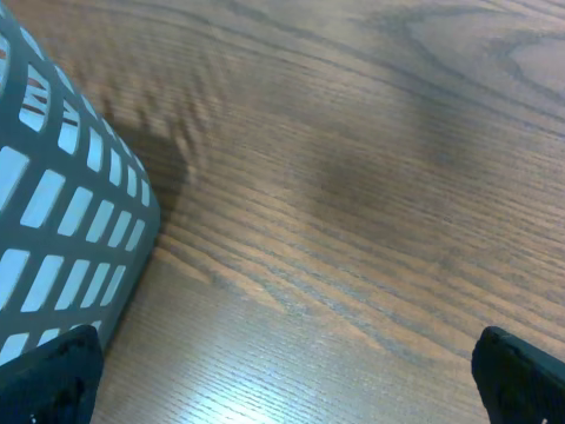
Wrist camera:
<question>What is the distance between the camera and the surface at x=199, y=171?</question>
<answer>approx. 31.2cm</answer>
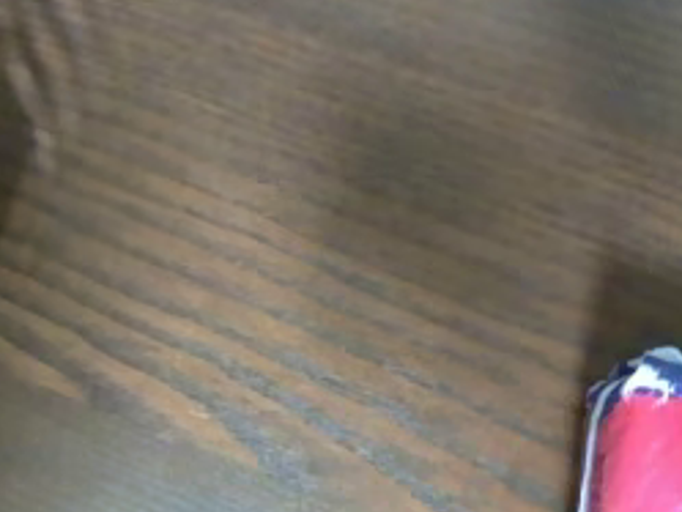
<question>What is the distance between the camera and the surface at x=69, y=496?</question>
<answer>approx. 27.5cm</answer>
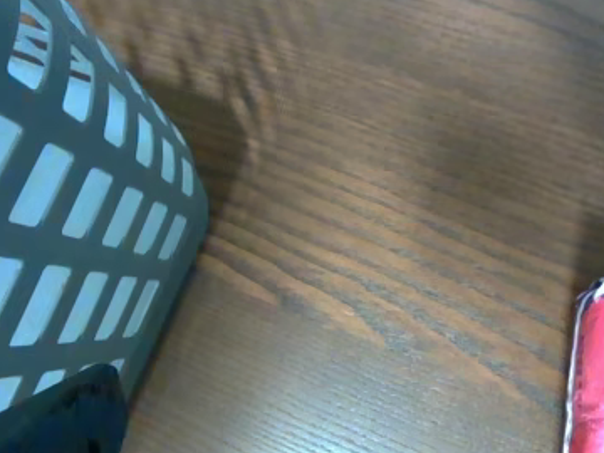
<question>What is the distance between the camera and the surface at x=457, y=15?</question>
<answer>approx. 30.3cm</answer>
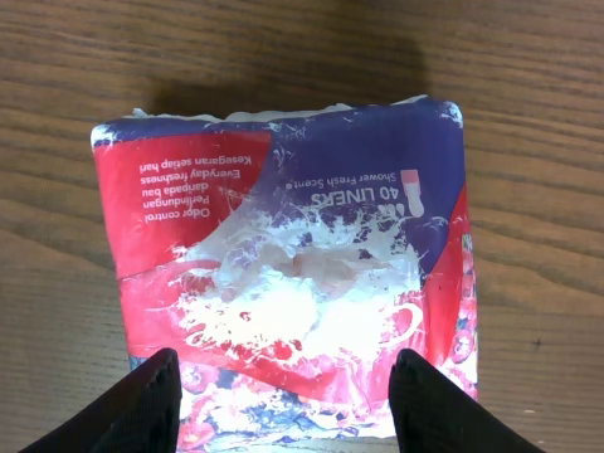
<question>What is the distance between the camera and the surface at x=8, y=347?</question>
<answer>approx. 18.8cm</answer>
